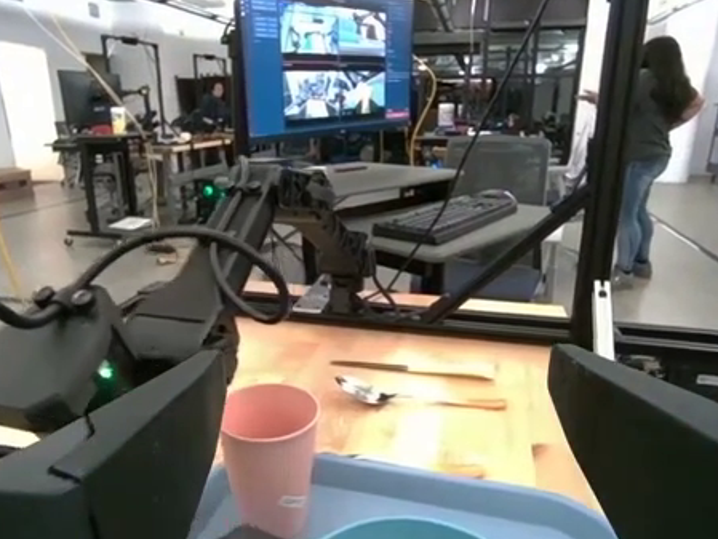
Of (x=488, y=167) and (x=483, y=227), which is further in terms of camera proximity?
(x=488, y=167)

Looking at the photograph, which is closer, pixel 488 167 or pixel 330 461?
pixel 330 461

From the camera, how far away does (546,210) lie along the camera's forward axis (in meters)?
1.42

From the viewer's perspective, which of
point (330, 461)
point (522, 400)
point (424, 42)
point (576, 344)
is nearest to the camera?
point (330, 461)

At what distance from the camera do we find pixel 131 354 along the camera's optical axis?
0.29 m

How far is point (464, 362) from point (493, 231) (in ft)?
1.81

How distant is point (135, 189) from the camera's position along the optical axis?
4405 millimetres

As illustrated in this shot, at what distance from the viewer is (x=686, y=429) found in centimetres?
7.2

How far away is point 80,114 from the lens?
159.57 inches

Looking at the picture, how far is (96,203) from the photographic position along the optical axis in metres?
4.42

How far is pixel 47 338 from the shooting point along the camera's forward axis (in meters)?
0.24

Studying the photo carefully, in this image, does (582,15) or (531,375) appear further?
(582,15)

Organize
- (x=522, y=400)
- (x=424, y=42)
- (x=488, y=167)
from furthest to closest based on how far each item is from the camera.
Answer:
(x=424, y=42)
(x=488, y=167)
(x=522, y=400)

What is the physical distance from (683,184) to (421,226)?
18.273 ft

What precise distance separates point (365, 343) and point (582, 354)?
0.67 metres

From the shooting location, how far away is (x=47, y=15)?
465.3 centimetres

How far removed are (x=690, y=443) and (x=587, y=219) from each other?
68.5cm

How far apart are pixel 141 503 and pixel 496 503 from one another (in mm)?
431

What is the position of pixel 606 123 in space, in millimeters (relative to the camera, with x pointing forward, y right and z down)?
(659, 308, -181)

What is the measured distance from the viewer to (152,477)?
0.242ft

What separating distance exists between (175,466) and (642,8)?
28.68 inches

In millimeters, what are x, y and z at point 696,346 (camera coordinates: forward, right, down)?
(713, 454, 104)

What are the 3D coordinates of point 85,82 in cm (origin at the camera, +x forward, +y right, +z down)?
(409.5, -222.6, -152.1)
